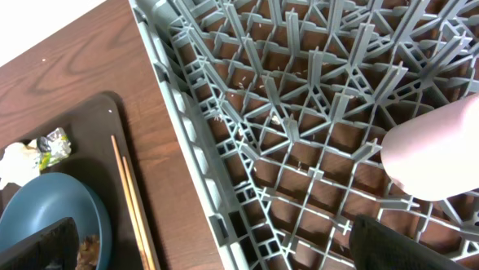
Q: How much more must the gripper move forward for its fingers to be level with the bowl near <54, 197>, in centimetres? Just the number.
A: 27.6
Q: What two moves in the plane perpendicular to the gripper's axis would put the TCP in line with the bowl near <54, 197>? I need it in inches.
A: 10.4 left, 7.4 down
